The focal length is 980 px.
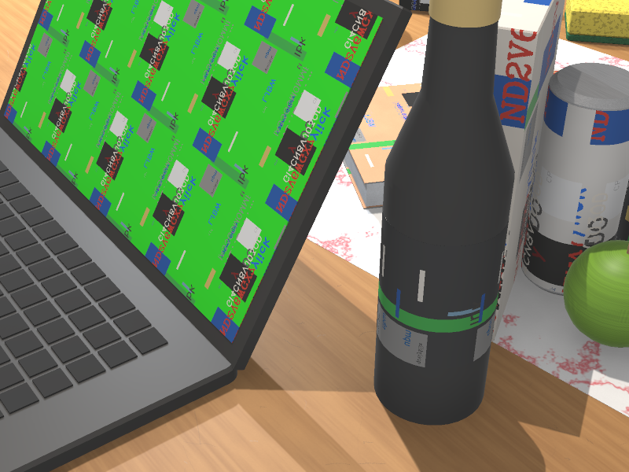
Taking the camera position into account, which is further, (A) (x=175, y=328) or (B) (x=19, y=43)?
(B) (x=19, y=43)

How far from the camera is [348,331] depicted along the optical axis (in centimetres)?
57.1

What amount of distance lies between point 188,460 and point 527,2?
0.28m

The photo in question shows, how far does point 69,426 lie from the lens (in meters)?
0.49

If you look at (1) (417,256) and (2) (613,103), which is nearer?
(1) (417,256)

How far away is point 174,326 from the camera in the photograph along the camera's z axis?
21.91 inches

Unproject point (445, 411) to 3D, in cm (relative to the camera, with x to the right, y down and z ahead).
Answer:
(6.7, 9.0, 50.5)

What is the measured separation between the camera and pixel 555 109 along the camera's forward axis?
0.54 m

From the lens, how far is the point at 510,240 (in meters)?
0.53

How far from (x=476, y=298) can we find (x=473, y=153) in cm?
7.7

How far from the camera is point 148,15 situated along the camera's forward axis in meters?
0.63

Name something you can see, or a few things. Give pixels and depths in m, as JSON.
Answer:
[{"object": "can", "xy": [577, 171], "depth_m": 0.544}]

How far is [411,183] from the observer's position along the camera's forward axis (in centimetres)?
43.6

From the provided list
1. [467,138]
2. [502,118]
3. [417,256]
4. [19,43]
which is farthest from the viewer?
[19,43]

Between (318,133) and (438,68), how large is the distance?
0.350 feet

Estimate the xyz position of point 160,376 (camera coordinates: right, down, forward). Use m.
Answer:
(-0.082, 0.075, 0.523)

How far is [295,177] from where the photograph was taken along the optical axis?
51.4 centimetres

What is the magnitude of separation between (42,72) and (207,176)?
0.713 feet
